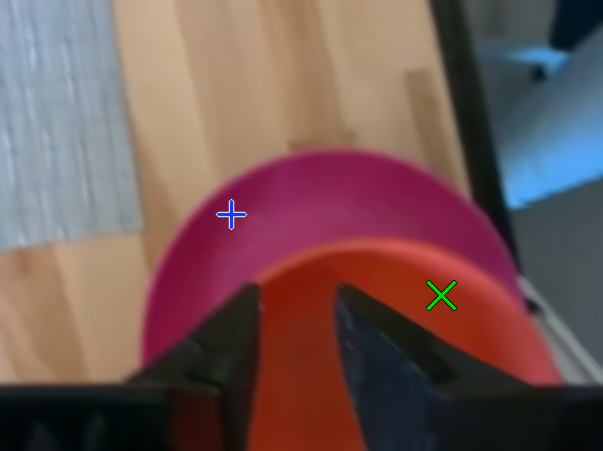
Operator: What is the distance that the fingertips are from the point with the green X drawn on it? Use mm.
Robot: 137 millimeters
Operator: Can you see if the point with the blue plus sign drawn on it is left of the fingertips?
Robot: yes
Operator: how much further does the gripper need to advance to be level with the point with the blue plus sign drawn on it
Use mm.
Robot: 104 millimeters
